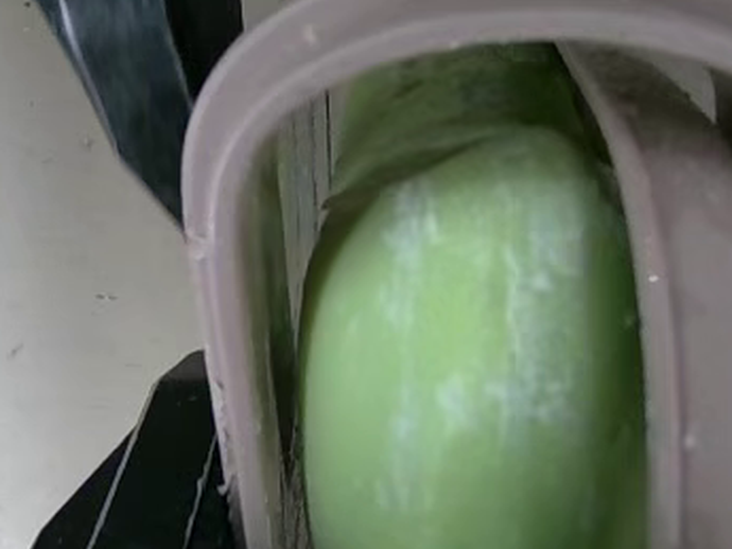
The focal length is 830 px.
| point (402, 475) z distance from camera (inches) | 2 |
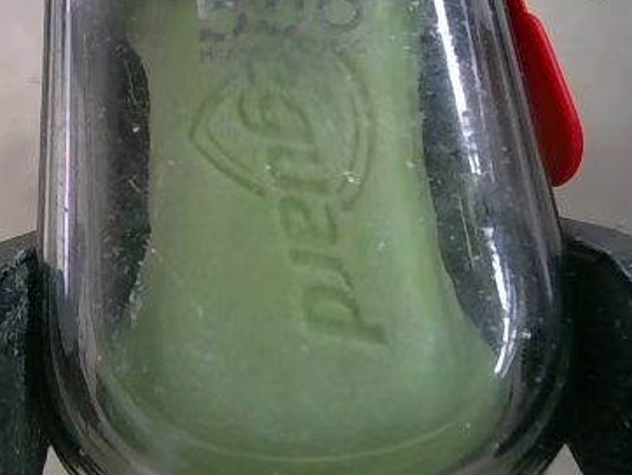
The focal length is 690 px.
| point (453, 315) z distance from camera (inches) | 3 |
